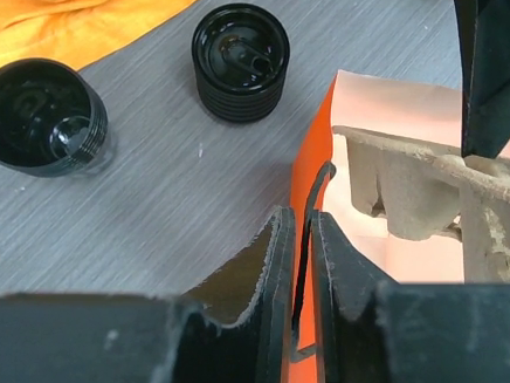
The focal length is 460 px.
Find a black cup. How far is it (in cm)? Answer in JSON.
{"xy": [38, 117], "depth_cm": 41.1}
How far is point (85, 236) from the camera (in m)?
0.455
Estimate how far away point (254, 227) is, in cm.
48.4
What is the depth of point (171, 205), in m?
0.474
